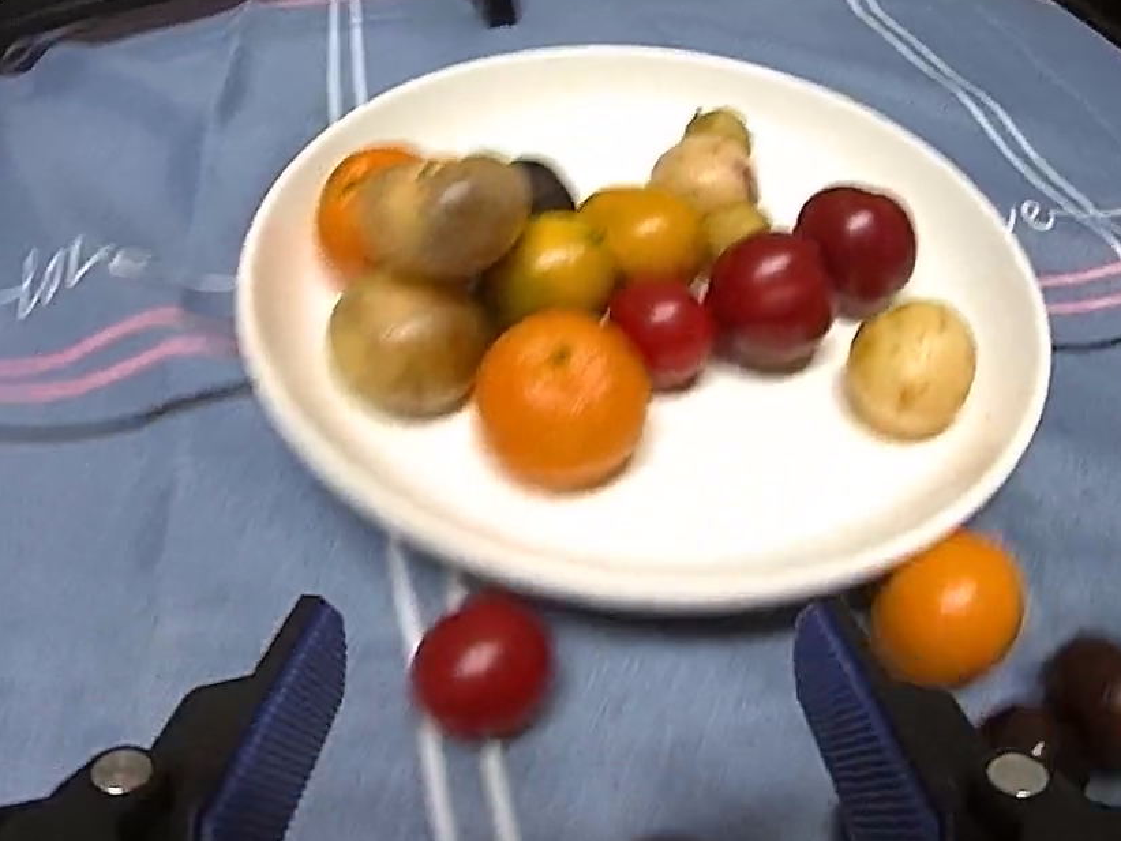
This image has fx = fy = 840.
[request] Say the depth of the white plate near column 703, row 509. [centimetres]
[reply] 21.8 cm.
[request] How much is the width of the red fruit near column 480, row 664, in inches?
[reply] Looks like 1.2 in.
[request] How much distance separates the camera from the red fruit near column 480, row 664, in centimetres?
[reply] Roughly 16.6 cm from the viewpoint.
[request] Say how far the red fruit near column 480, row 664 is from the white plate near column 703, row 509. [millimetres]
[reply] ~79 mm
